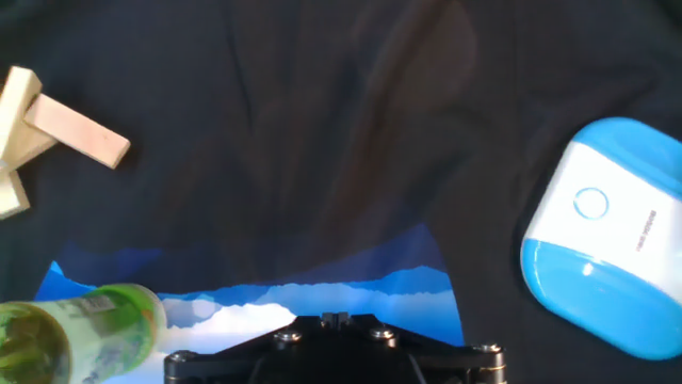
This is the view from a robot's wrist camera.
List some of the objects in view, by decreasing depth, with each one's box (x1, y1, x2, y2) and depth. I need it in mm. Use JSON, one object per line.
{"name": "wooden block", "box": [25, 95, 130, 169], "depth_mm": 398}
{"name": "wooden block", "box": [0, 171, 30, 220], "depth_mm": 397}
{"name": "wooden block", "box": [0, 67, 56, 173], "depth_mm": 383}
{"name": "blue and white case", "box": [521, 117, 682, 361], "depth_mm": 379}
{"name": "green plastic bottle", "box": [0, 284, 166, 384], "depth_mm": 296}

